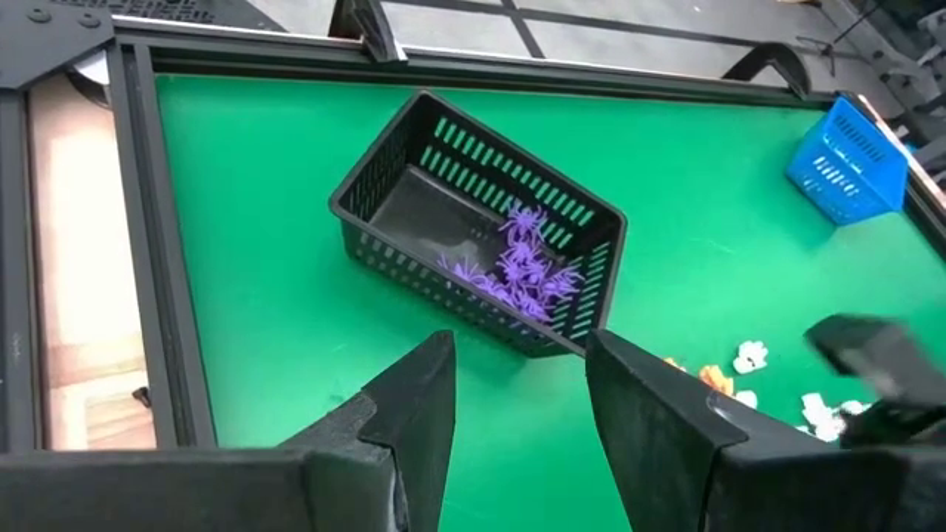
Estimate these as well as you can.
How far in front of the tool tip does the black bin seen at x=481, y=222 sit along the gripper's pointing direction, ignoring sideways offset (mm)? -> 217mm
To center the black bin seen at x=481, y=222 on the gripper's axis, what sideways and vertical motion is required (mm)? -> left: 9mm; down: 23mm
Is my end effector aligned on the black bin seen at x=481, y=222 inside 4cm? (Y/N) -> Y
